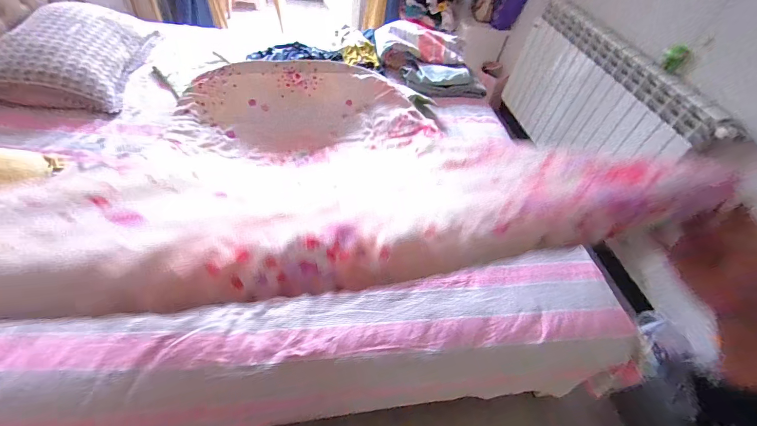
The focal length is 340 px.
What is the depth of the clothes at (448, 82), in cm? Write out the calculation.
Opposite edges: (403, 82), (485, 86)
Physical size ~ 38.9 cm
Size in the image = sqrt((485 - 403)**2 + (86 - 82)**2) = 82 px
Distance from the camera = focal length * physical size / size in the image = 340 * 38.9 / 82 = 161.3 cm
